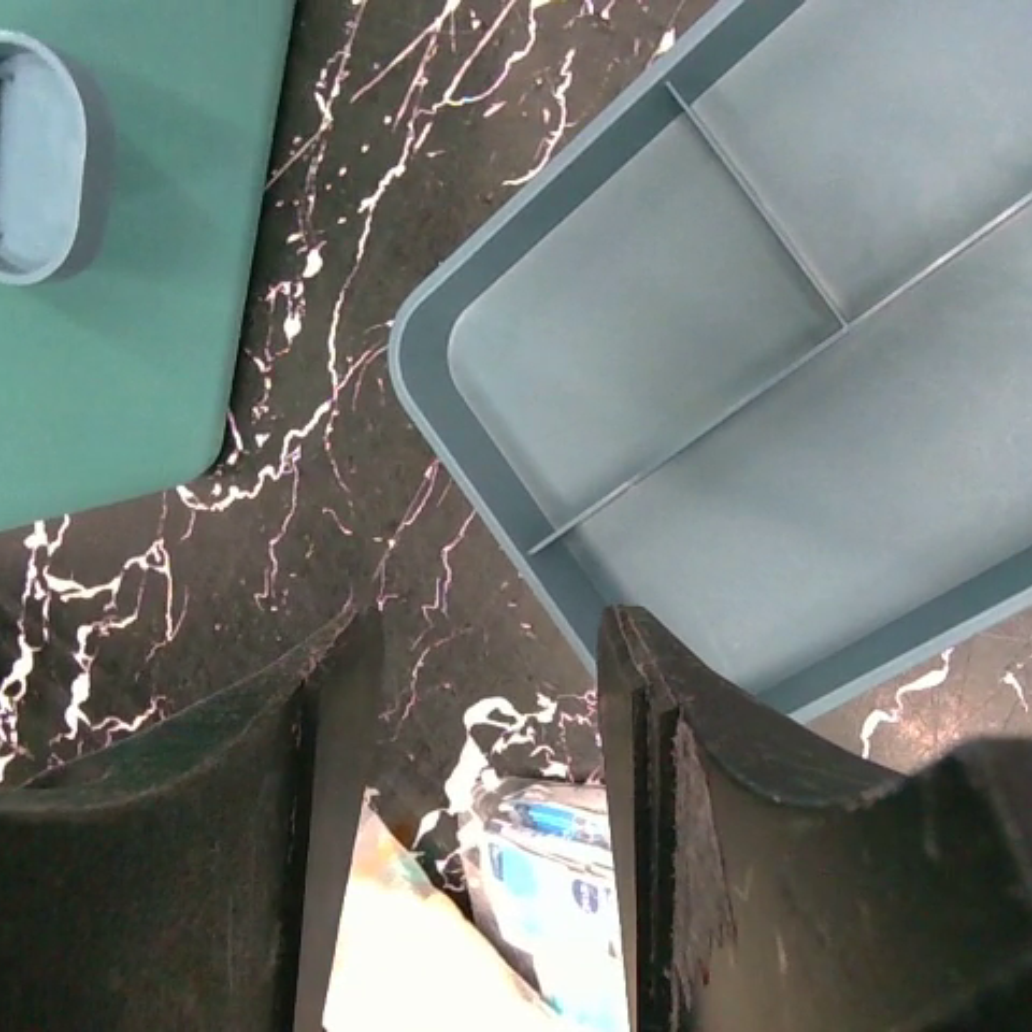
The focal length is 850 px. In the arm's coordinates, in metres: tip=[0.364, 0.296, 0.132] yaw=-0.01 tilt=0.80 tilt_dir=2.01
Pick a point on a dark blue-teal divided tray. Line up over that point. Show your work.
Dark blue-teal divided tray: at (878, 282)
Where the gripper would land: (649, 519)
Gap right in the picture ≈ 0.059 m
Gap up in the picture ≈ 0.067 m
Picture right, in the arm's axes = (cos(yaw), sin(yaw)) = (cos(-0.01), sin(-0.01)) = (1.000, -0.010)
Picture up, in the arm's axes = (-sin(yaw), cos(yaw)) = (0.010, 1.000)
Move = gap right × picture right + gap up × picture up = 0.059 × (1.000, -0.010) + 0.067 × (0.010, 1.000) = (0.060, 0.066) m
Target = tip + move = (0.364, 0.296) + (0.060, 0.066) = (0.424, 0.362) m
Distance to move = √(0.060² + 0.066²) = 0.089 m
Lined up already (within 0.02 m)? 0.089 ≥ 0.02, so no
